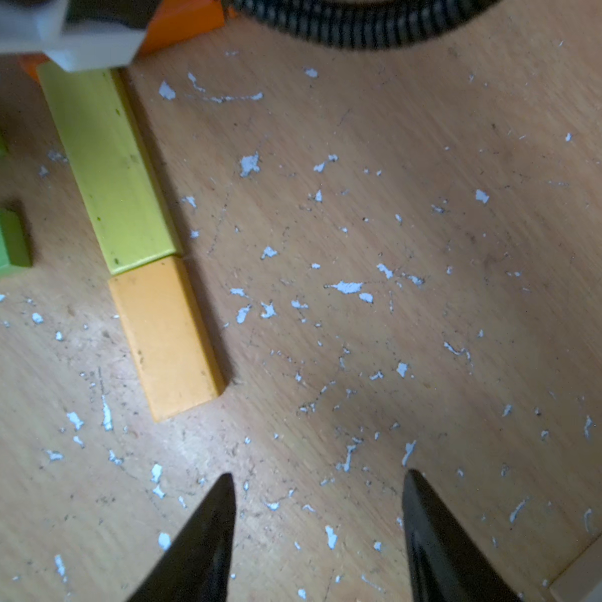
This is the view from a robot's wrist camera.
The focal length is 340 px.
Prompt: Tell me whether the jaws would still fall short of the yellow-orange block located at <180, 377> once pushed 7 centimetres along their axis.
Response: No.

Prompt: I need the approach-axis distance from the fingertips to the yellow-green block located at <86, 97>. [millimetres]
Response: 101 millimetres.

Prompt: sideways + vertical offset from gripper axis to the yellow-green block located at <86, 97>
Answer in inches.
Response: Left by 3.8 inches; up by 3.8 inches.

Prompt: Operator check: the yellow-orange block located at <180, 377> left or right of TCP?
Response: Left.

